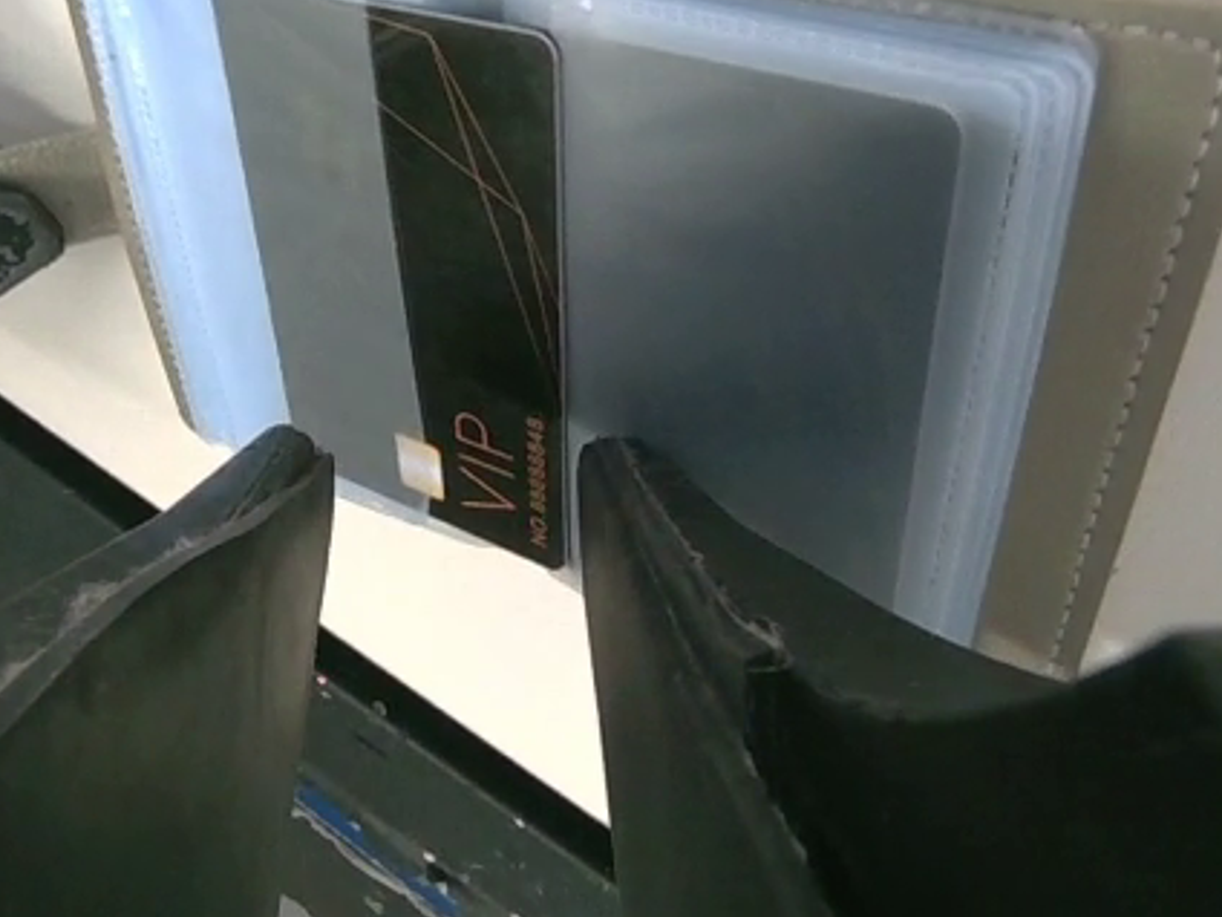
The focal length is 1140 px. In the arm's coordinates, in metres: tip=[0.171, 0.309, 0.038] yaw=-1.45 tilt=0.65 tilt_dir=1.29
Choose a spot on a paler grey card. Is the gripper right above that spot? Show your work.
Paler grey card: at (756, 217)
Going straight down, the gripper lands at: (509, 396)
Offset right in the image: about 0.030 m
Offset up in the image: about 0.040 m
Image right, in the arm's axes = (cos(yaw), sin(yaw)) = (cos(-1.45), sin(-1.45)) = (0.121, -0.993)
Image up, in the arm's axes = (-sin(yaw), cos(yaw)) = (0.993, 0.121)
Move = offset right * image right + offset up * image up = 0.030 * (0.121, -0.993) + 0.040 * (0.993, 0.121) = (0.043, -0.025) m
New position = tip + move = (0.171, 0.309) + (0.043, -0.025) = (0.214, 0.284) m
Distance to move = sqrt(0.043^2 + (-0.025)^2) = 0.050 m
Lined up (within 0.02 m)? 0.050 >= 0.02, so no
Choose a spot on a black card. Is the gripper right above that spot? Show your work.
Black card: at (399, 131)
Going straight down, the gripper lands at: (509, 396)
Offset right in the image: about -0.018 m
Offset up in the image: about 0.035 m
Image right, in the arm's axes = (cos(yaw), sin(yaw)) = (cos(-1.45), sin(-1.45)) = (0.121, -0.993)
Image up, in the arm's axes = (-sin(yaw), cos(yaw)) = (0.993, 0.121)
Move = offset right * image right + offset up * image up = -0.018 * (0.121, -0.993) + 0.035 * (0.993, 0.121) = (0.033, 0.022) m
New position = tip + move = (0.171, 0.309) + (0.033, 0.022) = (0.204, 0.331) m
Distance to move = sqrt(0.033^2 + 0.022^2) = 0.040 m
Lined up (within 0.02 m)? 0.040 >= 0.02, so no
